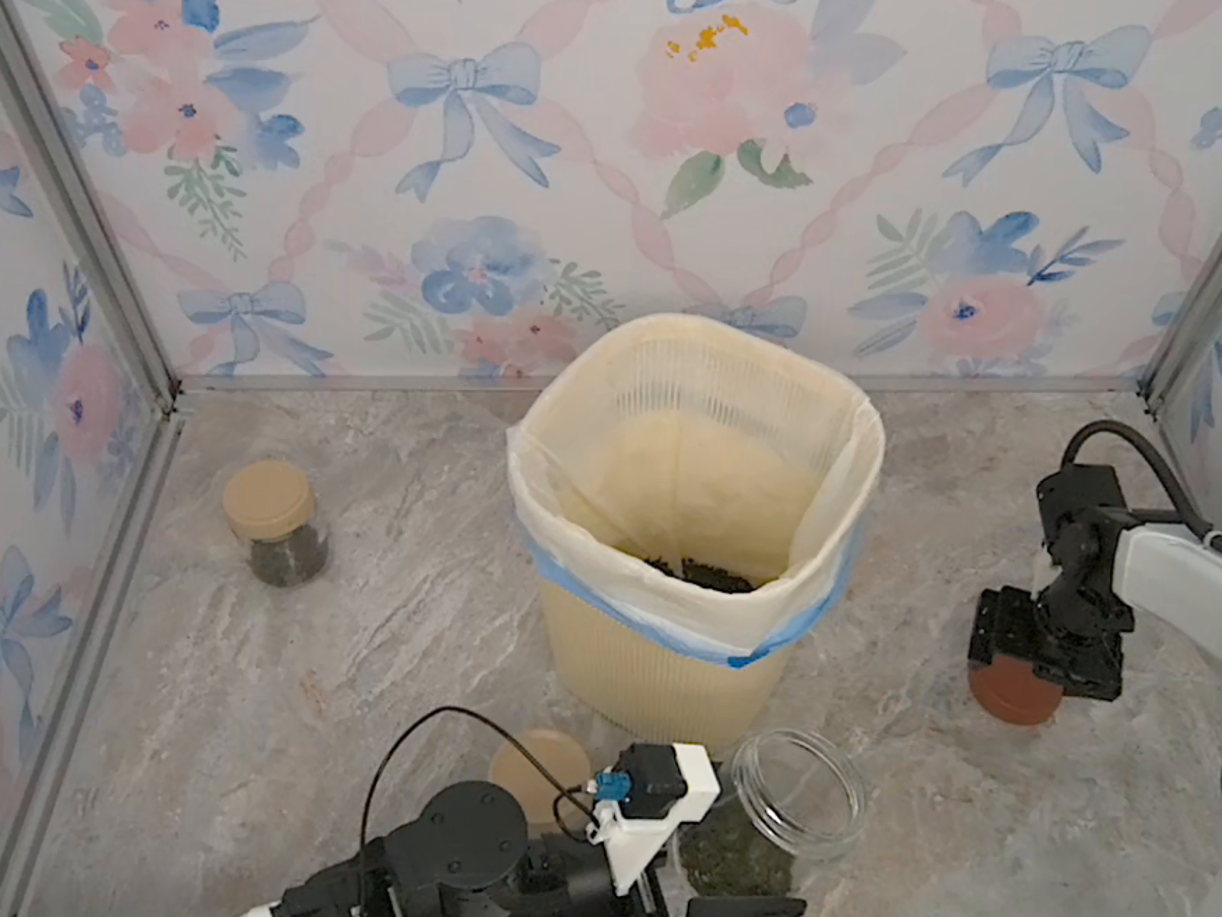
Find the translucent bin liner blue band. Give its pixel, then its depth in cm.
(698, 499), 99.7 cm
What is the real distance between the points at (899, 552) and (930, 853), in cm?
31.9
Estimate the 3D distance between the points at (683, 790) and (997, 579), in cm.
64.2
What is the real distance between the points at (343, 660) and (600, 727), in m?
0.257
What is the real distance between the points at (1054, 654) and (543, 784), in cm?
51.5
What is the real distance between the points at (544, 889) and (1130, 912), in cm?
55.7
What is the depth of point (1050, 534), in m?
0.849
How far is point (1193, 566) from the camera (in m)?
0.653
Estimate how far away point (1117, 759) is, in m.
0.943
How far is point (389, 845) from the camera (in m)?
0.526
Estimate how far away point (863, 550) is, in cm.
108.3
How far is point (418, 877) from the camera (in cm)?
51.1
